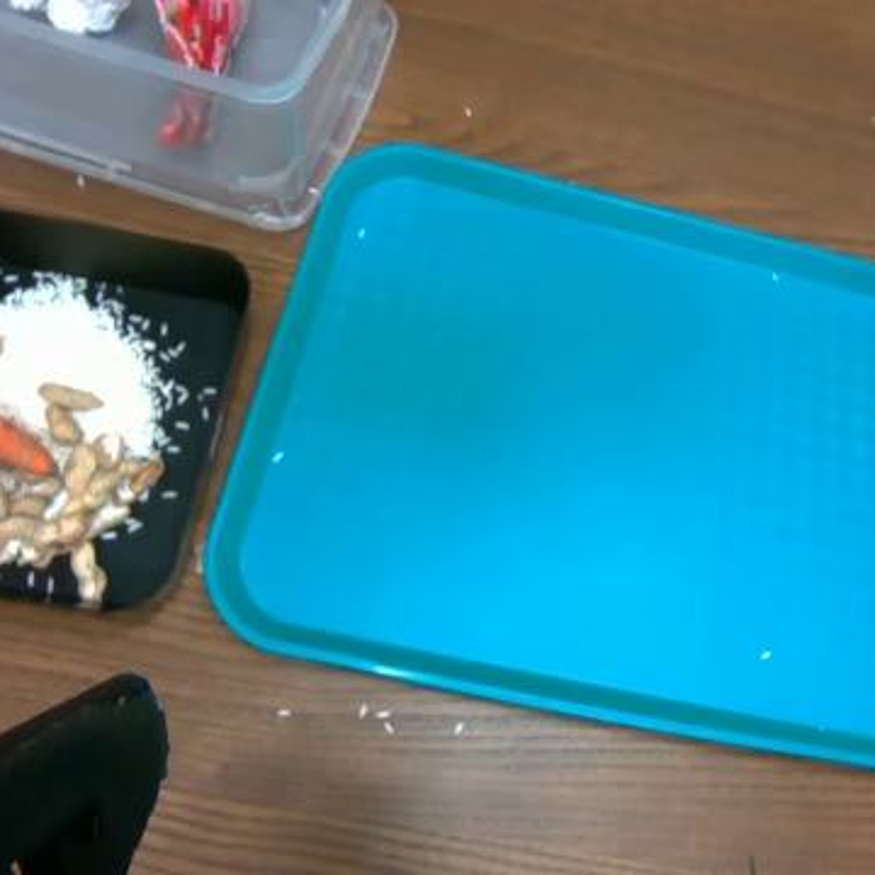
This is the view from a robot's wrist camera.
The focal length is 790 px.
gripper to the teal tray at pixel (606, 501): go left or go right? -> Right
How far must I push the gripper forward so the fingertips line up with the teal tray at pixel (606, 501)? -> 0.299 metres
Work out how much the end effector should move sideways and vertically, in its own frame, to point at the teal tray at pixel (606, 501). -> Right 0.035 metres, down 0.146 metres
